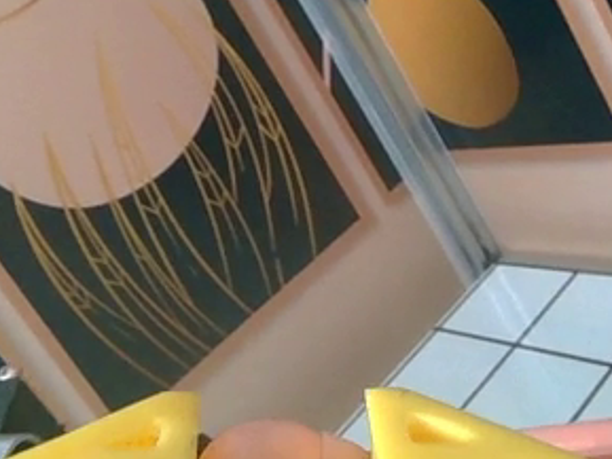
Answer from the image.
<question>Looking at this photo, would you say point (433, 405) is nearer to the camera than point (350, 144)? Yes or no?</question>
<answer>Yes.</answer>
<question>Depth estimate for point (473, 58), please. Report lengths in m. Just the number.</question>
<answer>0.755</answer>
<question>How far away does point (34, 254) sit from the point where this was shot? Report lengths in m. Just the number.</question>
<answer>0.695</answer>
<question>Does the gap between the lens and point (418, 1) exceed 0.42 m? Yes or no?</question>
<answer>Yes.</answer>
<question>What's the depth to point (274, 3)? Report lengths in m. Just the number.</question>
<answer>0.800</answer>
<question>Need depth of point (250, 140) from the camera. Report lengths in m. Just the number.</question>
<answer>0.795</answer>
